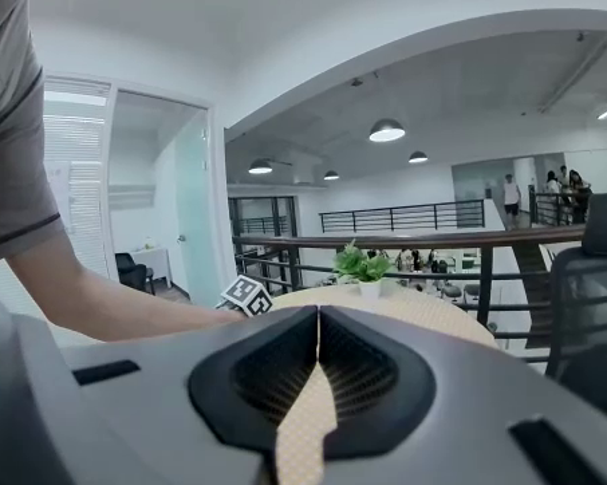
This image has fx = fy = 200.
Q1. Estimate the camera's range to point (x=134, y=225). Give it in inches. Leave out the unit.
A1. 135.2

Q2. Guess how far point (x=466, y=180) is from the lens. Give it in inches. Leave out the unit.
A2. 185.7

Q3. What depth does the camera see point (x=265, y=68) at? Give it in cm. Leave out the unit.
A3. 142.3

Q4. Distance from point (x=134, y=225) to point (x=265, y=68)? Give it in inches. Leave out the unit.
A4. 151.5

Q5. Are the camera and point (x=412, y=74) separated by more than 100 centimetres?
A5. yes

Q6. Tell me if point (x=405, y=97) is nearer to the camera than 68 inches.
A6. no

